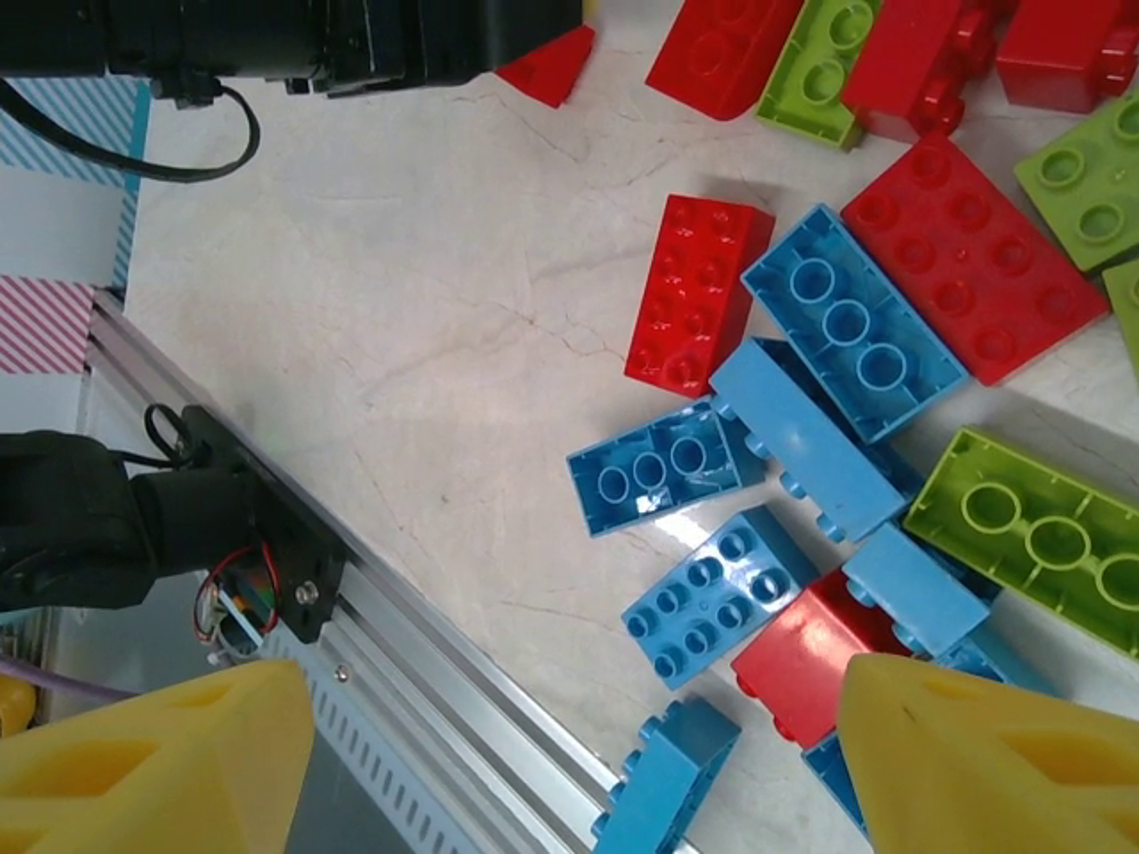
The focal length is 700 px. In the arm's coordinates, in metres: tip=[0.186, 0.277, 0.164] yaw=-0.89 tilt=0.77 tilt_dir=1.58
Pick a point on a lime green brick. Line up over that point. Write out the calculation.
Lime green brick: at (1042, 532)
Spot straight below the gripper: (844, 552)
Gap right in the picture ≈ 0.044 m
Gap up in the picture ≈ 0.008 m
Picture right, in the arm's axes = (cos(yaw), sin(yaw)) = (cos(-0.89), sin(-0.89)) = (0.629, -0.777)
Picture up, in the arm's axes = (-sin(yaw), cos(yaw)) = (0.777, 0.629)
Move = gap right * picture right + gap up * picture up = 0.044 * (0.629, -0.777) + 0.008 * (0.777, 0.629) = (0.034, -0.029) m
Target = tip + move = (0.186, 0.277) + (0.034, -0.029) = (0.220, 0.248) m
Length of the move = sqrt(0.034^2 + (-0.029)^2) = 0.045 m
Lined up to begin with (within 0.02 m)? 0.045 >= 0.02, so no
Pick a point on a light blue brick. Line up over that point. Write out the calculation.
Light blue brick: at (686, 458)
Spot straight below the gripper: (844, 552)
Gap right in the picture ≈ -0.056 m
Gap up in the picture ≈ 0.025 m
Picture right, in the arm's axes = (cos(yaw), sin(yaw)) = (cos(-0.89), sin(-0.89)) = (0.629, -0.777)
Picture up, in the arm's axes = (-sin(yaw), cos(yaw)) = (0.777, 0.629)
Move = gap right * picture right + gap up * picture up = -0.056 * (0.629, -0.777) + 0.025 * (0.777, 0.629) = (-0.016, 0.059) m
Target = tip + move = (0.186, 0.277) + (-0.016, 0.059) = (0.170, 0.336) m
Length of the move = sqrt((-0.016)^2 + 0.059^2) = 0.061 m
Lined up to begin with (within 0.02 m)? 0.061 >= 0.02, so no
